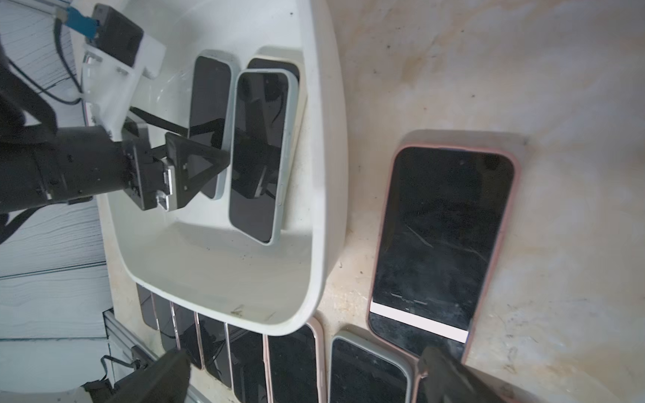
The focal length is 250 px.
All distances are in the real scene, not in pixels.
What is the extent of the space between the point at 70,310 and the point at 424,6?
91.8cm

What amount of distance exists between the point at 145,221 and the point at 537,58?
435 mm

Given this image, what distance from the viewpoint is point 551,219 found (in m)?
0.15

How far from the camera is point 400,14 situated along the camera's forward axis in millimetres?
180

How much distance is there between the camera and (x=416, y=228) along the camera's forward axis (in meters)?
0.19

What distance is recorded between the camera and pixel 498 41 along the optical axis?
155 mm

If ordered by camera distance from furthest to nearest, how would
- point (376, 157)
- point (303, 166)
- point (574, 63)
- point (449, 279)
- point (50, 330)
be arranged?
point (50, 330)
point (303, 166)
point (376, 157)
point (449, 279)
point (574, 63)

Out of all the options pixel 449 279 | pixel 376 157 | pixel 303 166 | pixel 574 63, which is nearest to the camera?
pixel 574 63

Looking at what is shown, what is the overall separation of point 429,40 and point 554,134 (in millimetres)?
90

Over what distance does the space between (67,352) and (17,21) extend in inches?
28.58

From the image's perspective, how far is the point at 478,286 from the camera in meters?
0.17

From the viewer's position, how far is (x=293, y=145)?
231mm

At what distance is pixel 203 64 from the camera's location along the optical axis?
26.6 centimetres

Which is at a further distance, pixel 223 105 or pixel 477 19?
pixel 223 105

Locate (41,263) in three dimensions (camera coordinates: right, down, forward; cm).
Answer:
(-67.3, 13.8, 55.0)

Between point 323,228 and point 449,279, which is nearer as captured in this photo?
point 323,228

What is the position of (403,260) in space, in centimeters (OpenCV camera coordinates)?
(6.1, 4.2, 19.3)

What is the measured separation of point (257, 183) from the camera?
0.24m

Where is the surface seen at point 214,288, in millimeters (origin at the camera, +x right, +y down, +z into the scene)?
(-113, 84, 250)

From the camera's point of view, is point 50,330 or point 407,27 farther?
point 50,330

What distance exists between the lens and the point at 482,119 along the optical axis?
0.537ft

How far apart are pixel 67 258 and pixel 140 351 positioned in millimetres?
301

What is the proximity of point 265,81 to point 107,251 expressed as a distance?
25.11 inches
